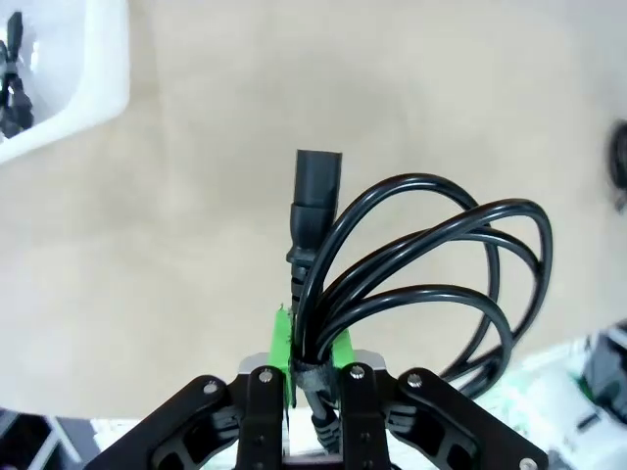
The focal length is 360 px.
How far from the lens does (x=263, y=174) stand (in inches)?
12.84

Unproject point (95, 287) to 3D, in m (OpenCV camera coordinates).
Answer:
(-0.237, 0.050, 0.334)

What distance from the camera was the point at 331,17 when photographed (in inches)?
11.62

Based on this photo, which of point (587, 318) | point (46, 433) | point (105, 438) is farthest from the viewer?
point (46, 433)

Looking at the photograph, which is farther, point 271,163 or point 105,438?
point 105,438

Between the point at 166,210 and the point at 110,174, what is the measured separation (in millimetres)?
71

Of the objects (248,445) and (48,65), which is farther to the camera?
(48,65)

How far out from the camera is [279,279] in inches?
13.88

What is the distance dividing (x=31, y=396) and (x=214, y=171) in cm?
42.6

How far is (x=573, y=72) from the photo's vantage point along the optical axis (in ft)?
1.073

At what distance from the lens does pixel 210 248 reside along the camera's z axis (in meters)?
0.338

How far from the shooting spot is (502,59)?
318 mm

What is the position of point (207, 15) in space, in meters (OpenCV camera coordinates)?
(-0.103, -0.218, 0.283)

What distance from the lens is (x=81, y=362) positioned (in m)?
0.353

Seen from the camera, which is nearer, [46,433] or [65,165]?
[65,165]

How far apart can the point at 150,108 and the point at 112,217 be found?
0.116 meters

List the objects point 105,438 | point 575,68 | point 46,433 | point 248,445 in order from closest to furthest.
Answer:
point 248,445 → point 575,68 → point 105,438 → point 46,433

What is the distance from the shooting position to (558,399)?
1.788ft

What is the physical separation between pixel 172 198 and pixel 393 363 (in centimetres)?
30.0

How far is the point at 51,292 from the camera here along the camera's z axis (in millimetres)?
330

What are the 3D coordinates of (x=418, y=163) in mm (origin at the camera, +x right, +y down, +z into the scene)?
(105, -78, 337)

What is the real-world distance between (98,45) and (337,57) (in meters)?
0.213

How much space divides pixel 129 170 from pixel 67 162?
7.8 cm
